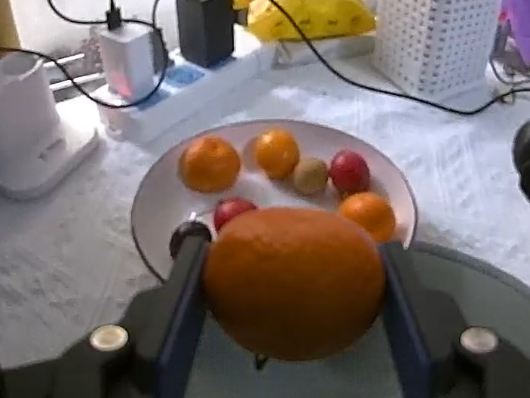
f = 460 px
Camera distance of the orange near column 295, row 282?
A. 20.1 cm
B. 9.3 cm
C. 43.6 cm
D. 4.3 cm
B. 9.3 cm

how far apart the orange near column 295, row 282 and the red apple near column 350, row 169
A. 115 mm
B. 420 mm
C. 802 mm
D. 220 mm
D. 220 mm

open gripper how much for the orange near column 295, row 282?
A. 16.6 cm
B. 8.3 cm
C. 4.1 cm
C. 4.1 cm

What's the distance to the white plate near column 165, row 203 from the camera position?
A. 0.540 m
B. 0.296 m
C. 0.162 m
B. 0.296 m

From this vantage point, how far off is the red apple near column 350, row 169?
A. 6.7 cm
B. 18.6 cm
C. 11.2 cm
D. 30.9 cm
D. 30.9 cm

